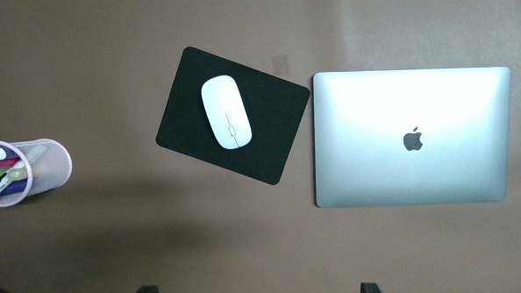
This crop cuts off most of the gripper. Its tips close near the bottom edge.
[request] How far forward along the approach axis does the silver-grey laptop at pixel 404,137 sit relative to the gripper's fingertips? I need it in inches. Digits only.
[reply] 14.6
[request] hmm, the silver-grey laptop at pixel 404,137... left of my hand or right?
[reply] right
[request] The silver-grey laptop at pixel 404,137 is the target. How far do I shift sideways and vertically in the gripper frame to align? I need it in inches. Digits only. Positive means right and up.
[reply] (7.8, 2.8)
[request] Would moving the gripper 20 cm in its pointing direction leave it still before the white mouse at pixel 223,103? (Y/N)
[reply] Y.
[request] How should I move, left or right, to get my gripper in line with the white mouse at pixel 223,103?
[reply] left
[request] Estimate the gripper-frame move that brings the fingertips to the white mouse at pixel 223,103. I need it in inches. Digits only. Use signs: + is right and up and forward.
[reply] (-3.2, 4.8, 14.0)
